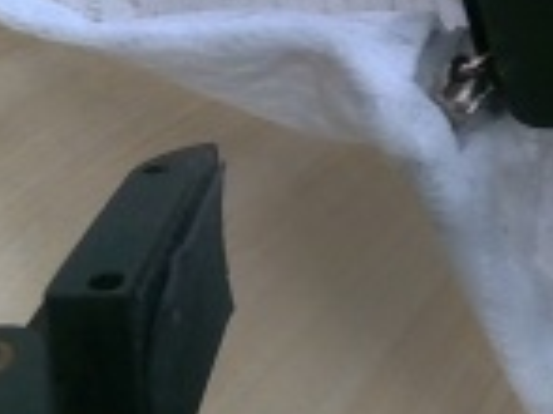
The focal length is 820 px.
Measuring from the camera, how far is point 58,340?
0.073 metres

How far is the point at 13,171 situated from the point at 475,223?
0.068 meters

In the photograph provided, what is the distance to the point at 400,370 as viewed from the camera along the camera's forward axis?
148 millimetres

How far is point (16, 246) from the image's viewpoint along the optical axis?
12.0 centimetres

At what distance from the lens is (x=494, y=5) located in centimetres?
8.4

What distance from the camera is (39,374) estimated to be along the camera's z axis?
6.7cm

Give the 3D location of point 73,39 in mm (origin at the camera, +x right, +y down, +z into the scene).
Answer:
(-30, -25, 124)

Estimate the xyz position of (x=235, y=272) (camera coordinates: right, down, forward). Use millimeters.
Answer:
(-7, 11, 137)

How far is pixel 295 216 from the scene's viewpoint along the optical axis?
0.480 ft

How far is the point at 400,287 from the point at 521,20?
0.258 ft

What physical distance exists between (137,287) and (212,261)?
0.81 inches

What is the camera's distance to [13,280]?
0.389 feet

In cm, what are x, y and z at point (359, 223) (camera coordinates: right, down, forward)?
(1.6, 0.3, 15.3)

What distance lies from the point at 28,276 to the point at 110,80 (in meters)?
0.036

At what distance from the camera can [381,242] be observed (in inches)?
6.08

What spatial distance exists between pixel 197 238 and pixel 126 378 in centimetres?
1.8

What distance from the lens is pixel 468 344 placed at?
0.158 m

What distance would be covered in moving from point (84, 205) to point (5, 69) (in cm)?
2.4
